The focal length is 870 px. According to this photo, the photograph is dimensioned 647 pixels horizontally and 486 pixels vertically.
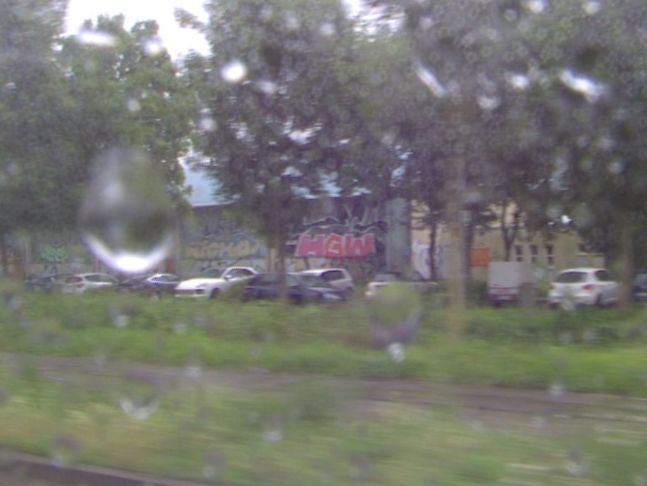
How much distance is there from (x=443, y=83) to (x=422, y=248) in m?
34.7

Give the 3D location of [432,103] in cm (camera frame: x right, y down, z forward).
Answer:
(154, -187, 1223)

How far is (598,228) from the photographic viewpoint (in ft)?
110

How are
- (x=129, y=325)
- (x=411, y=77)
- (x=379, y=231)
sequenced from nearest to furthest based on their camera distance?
(x=411, y=77) < (x=129, y=325) < (x=379, y=231)

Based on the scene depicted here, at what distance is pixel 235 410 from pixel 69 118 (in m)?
10.9

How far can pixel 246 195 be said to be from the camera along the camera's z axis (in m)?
23.3

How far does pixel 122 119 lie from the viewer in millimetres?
18921

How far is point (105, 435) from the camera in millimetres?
7055

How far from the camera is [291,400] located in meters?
7.37

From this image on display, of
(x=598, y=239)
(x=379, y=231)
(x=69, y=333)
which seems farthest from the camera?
(x=379, y=231)

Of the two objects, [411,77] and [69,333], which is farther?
[69,333]

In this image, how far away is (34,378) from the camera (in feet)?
34.3

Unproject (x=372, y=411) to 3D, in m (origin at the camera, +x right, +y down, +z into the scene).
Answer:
(0.45, 1.46, 7.81)

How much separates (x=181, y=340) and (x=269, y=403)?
7732 millimetres

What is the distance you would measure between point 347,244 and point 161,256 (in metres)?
14.2

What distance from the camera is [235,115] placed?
22913mm

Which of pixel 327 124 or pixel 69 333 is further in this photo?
pixel 327 124

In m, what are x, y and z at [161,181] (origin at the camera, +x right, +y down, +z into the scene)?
(-8.19, -2.99, 44.82)

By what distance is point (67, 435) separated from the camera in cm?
720

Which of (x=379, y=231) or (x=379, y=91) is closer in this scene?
(x=379, y=91)

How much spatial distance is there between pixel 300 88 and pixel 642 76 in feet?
29.7

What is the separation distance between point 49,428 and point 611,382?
20.7 ft

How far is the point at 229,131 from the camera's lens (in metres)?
22.9
